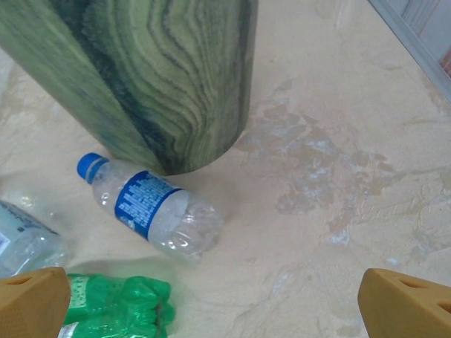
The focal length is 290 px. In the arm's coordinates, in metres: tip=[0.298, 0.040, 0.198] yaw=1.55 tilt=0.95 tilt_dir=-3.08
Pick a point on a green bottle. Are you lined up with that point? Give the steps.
Green bottle: pixel (113, 312)
Spot straight below the gripper: (239, 311)
Error right in the picture: about -0.100 m
Error up in the picture: about -0.002 m
Picture right, in the arm's axes = (cos(yaw), sin(yaw)) = (cos(1.55), sin(1.55)) = (0.021, 1.000)
Picture up, in the arm's axes = (-sin(yaw), cos(yaw)) = (-1.000, 0.021)
Move = error right * picture right + error up * picture up = -0.100 * (0.021, 1.000) + (-0.002) * (-1.000, 0.021) = (0.000, -0.100) m
Target = tip + move = (0.298, 0.040) + (0.000, -0.100) = (0.298, -0.060) m
Distance to move = sqrt(0.000^2 + (-0.100)^2) = 0.100 m
Lined up (within 0.02 m)? 0.100 >= 0.02, so no
